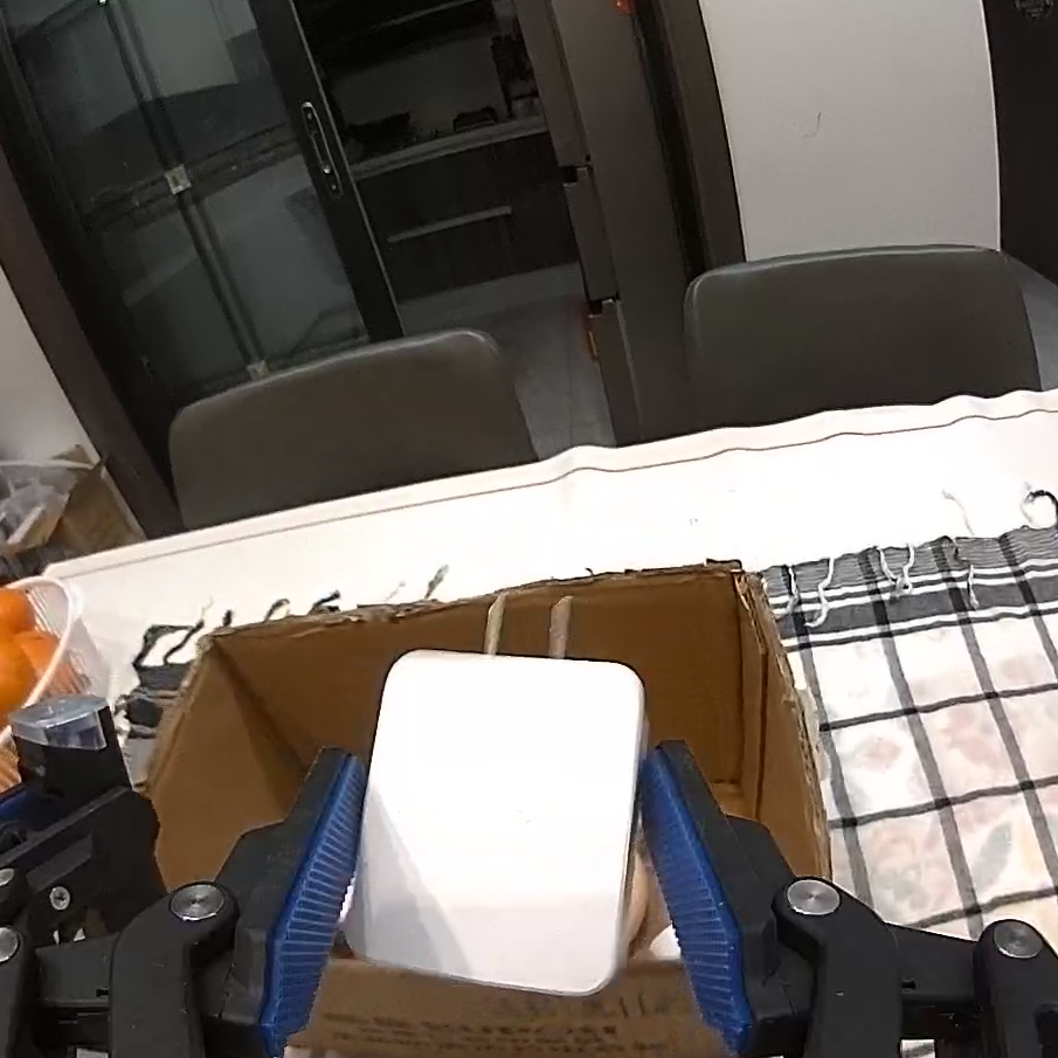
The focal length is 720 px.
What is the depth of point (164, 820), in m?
0.246
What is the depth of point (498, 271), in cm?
315.3
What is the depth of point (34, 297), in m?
1.339
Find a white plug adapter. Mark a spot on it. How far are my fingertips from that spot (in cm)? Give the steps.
Where the fingertips would meet: pixel (506, 774), depth ≈ 12.9 cm
White plug adapter: pixel (507, 813), depth ≈ 10.7 cm
Forward = object depth - fingertip depth = 10.7 - 12.9 = -2.2 cm
Right of the fingertips ≈ 0.0 cm
Down from the fingertips ≈ 0.0 cm
Distance = √(forward² + right² + down²) = √((-2.2)² + 0.0² + 0.0²) = 2.2 cm
